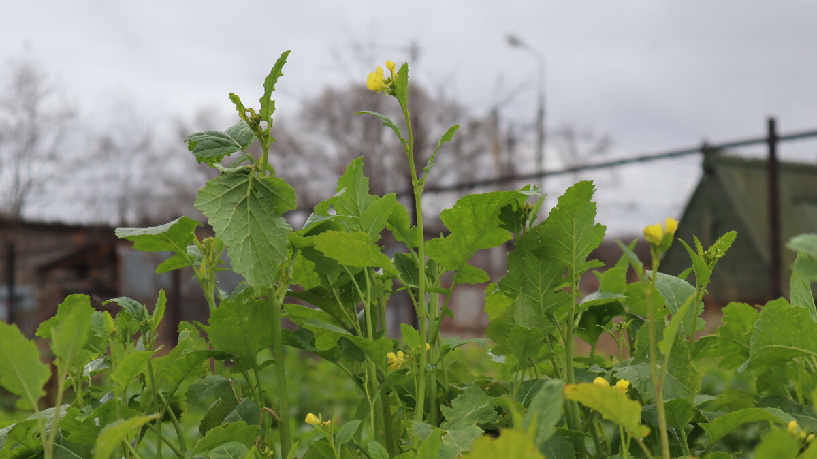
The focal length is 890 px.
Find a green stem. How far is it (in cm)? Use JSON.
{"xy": [422, 269], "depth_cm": 69.9}
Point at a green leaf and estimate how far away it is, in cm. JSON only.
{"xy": [250, 221], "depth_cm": 68.1}
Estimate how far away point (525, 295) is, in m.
0.718
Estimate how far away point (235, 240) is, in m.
0.671
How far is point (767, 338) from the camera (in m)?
0.714
